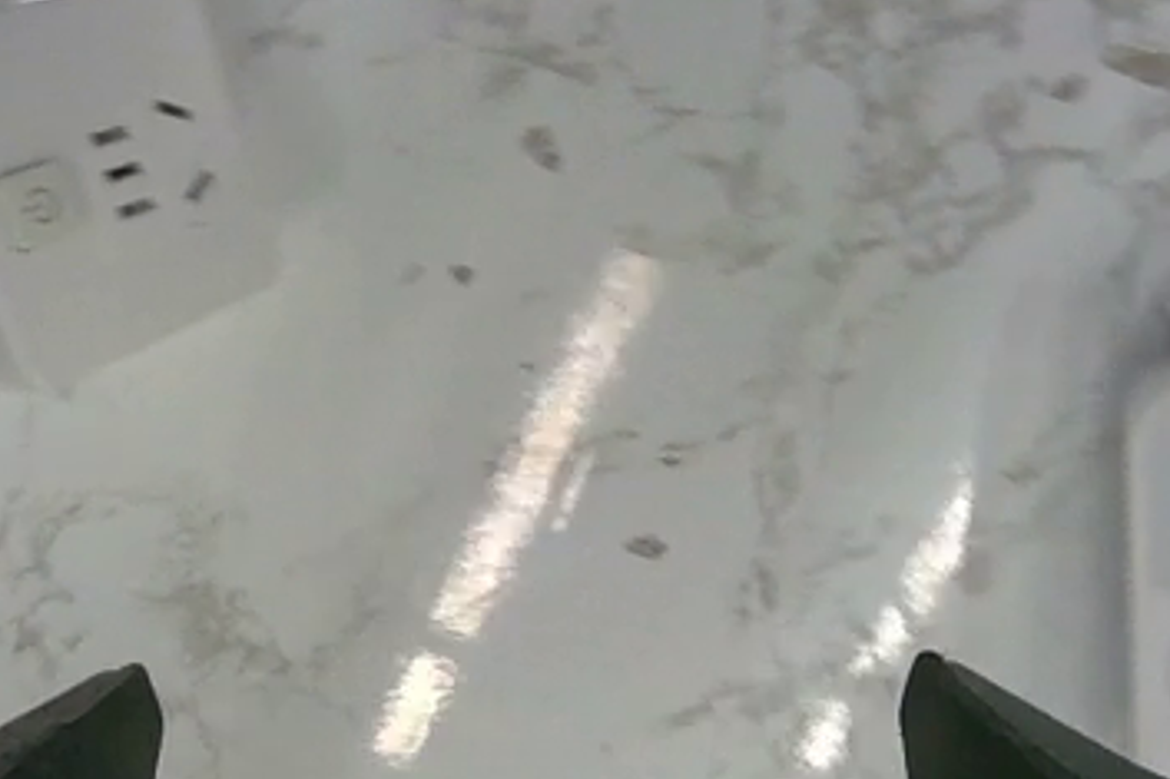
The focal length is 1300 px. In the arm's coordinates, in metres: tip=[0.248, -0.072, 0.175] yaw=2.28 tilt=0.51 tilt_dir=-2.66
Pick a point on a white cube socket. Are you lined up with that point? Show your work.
White cube socket: at (24, 193)
Going straight down, the gripper lands at: (444, 339)
Offset right in the image ≈ -0.071 m
Offset up in the image ≈ 0.046 m
Image right, in the arm's axes = (cos(yaw), sin(yaw)) = (cos(2.28), sin(2.28)) = (-0.651, 0.759)
Image up, in the arm's axes = (-sin(yaw), cos(yaw)) = (-0.759, -0.651)
Move = offset right · image right + offset up · image up = -0.071 · (-0.651, 0.759) + 0.046 · (-0.759, -0.651) = (0.011, -0.084) m
Goal = tip + move = (0.248, -0.072) + (0.011, -0.084) = (0.259, -0.156) m
Length of the move = √(0.011² + (-0.084)²) = 0.085 m
Lined up (within 0.02 m)? 0.085 ≥ 0.02, so no
